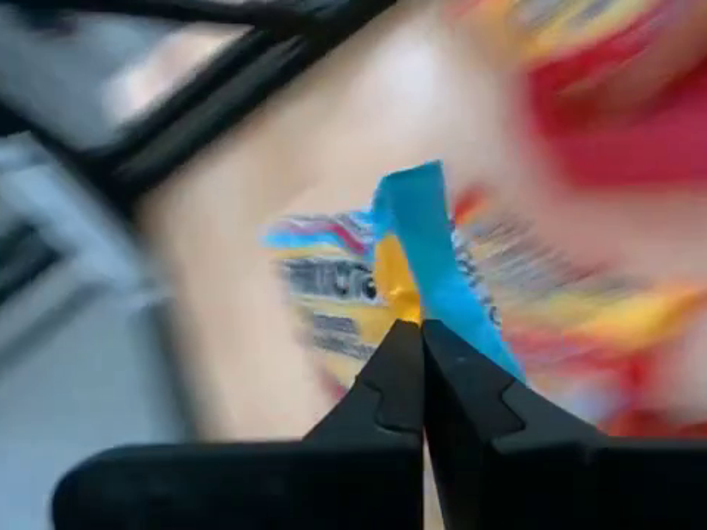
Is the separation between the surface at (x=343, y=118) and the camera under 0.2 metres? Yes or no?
No
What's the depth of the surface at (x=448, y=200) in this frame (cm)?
29.6 centimetres or so.
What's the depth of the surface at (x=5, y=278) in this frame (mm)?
Somewhere near 445 millimetres.
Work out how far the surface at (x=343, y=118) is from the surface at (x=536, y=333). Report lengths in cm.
The distance is about 23.4 centimetres.
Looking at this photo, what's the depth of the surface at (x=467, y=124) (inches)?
12.2 inches from the camera.
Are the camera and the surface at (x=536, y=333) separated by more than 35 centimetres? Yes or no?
No
